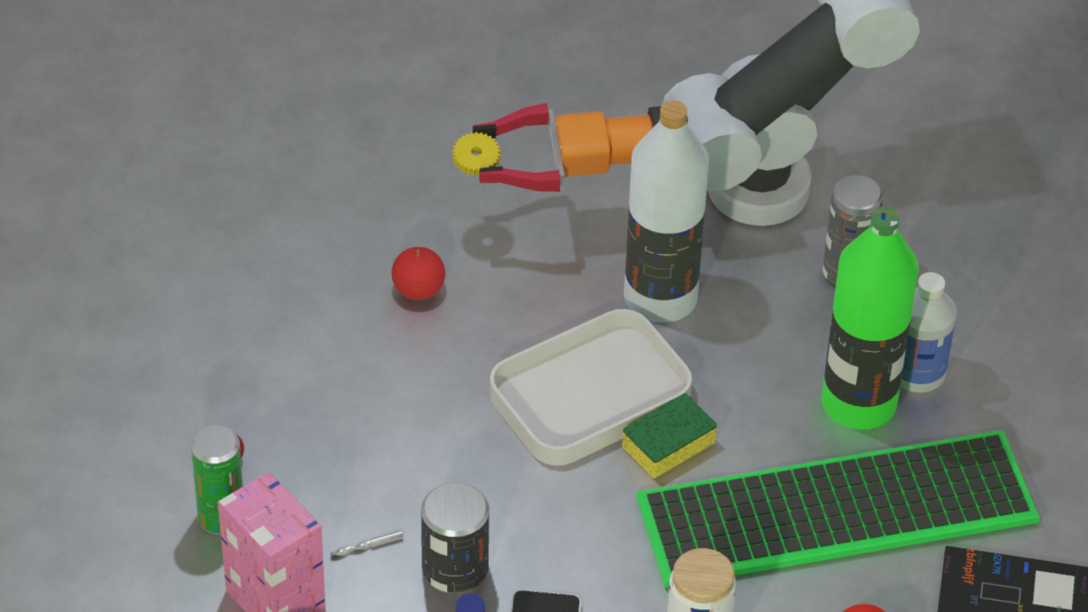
Tell me the distance from the viewpoint to the bottle near (869,325). A rough figure will do. Use a full sentence.
Answer: The distance between the lens and the bottle near (869,325) is 12 feet.
Tell me the distance between the camera and the keyboard near (841,505). A rough figure will do. Use a full sentence.
Answer: Along the camera's viewing axis, the keyboard near (841,505) is 12 feet out.
please estimate depth for the sponge near (669,435)
A rough figure will do. Use a full sentence.
Answer: The camera is separated from the sponge near (669,435) by 12 feet.
